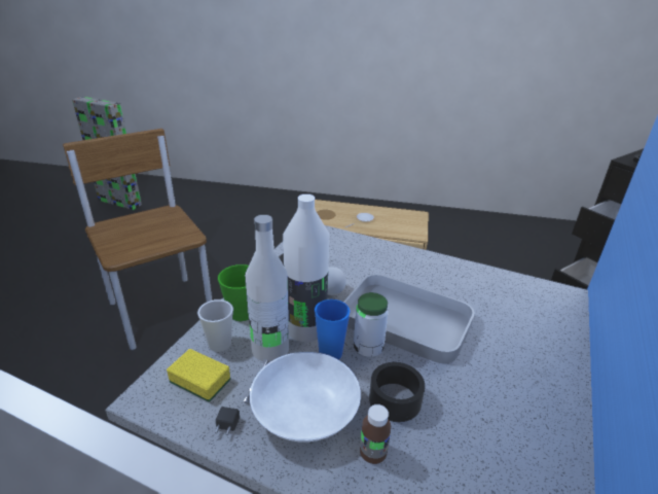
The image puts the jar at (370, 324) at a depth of 88.9cm.
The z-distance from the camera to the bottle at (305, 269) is 87.4cm.
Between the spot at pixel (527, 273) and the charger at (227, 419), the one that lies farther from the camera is the spot at pixel (527, 273).
